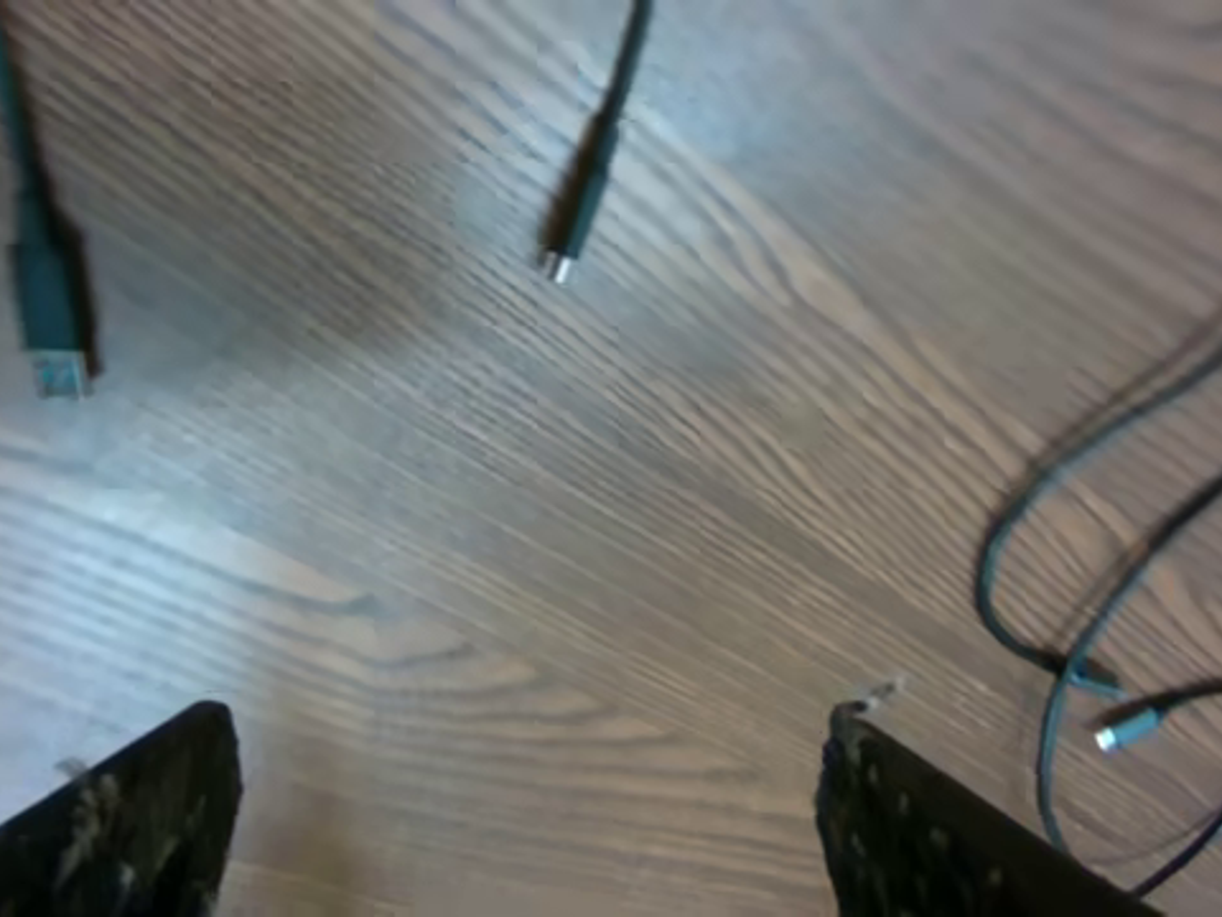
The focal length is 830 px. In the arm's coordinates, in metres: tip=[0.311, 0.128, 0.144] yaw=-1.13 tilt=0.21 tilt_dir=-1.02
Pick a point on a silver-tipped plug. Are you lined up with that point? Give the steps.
Silver-tipped plug: pixel (579, 220)
Going straight down, the gripper lands at: (424, 360)
Error right in the image ≈ 0.042 m
Error up in the image ≈ 0.037 m
Image right, in the arm's axes = (cos(yaw), sin(yaw)) = (cos(-1.13), sin(-1.13)) = (0.427, -0.904)
Image up, in the arm's axes = (-sin(yaw), cos(yaw)) = (0.904, 0.427)
Move = error right × image right + error up × image up = 0.042 × (0.427, -0.904) + 0.037 × (0.904, 0.427) = (0.051, -0.022) m
Target = tip + move = (0.311, 0.128) + (0.051, -0.022) = (0.362, 0.106) m
Length of the move = √(0.051² + (-0.022)²) = 0.056 m
Lined up (within 0.02 m)? 0.056 ≥ 0.02, so no
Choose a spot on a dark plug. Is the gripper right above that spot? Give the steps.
Dark plug: pixel (49, 294)
Going straight down, the gripper lands at: (424, 360)
Error right in the image ≈ -0.088 m
Error up in the image ≈ 0.024 m
Image right, in the arm's axes = (cos(yaw), sin(yaw)) = (cos(-1.13), sin(-1.13)) = (0.427, -0.904)
Image up, in the arm's axes = (-sin(yaw), cos(yaw)) = (0.904, 0.427)
Move = error right × image right + error up × image up = -0.088 × (0.427, -0.904) + 0.024 × (0.904, 0.427) = (-0.016, 0.090) m
Target = tip + move = (0.311, 0.128) + (-0.016, 0.090) = (0.295, 0.218) m
Length of the move = √((-0.016)² + 0.090²) = 0.091 m
Lined up (within 0.02 m)? 0.091 ≥ 0.02, so no
